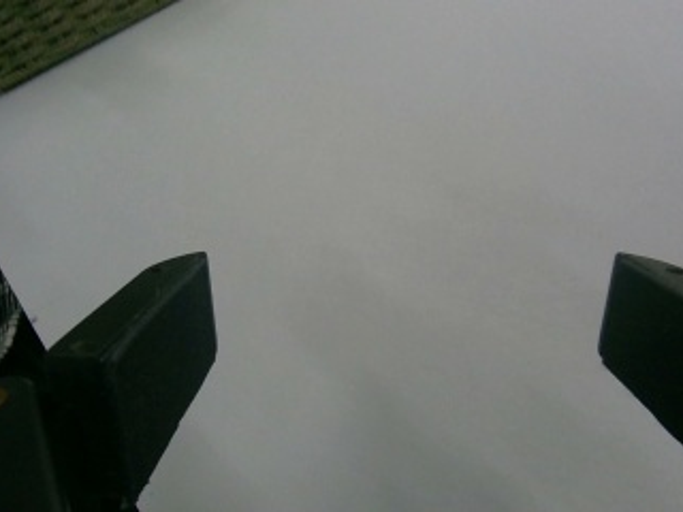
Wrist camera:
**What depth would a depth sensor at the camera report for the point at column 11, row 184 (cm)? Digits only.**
29.7

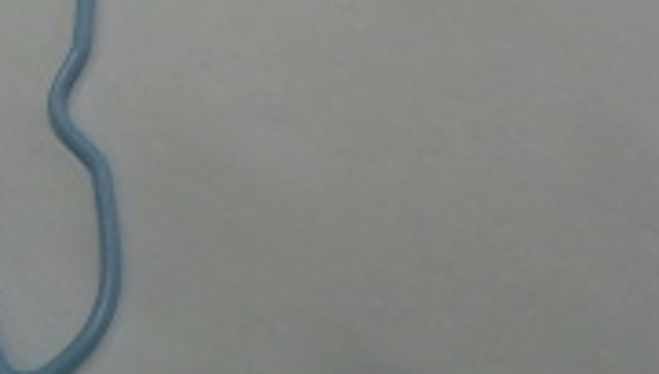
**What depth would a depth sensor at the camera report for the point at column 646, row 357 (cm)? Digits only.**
16.9

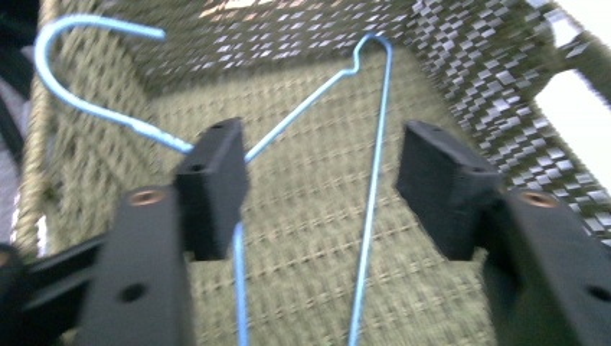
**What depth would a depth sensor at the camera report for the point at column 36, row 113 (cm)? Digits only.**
11.8

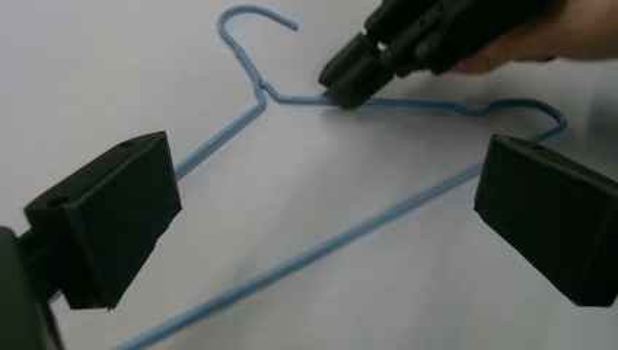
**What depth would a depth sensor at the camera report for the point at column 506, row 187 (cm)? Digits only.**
8.2

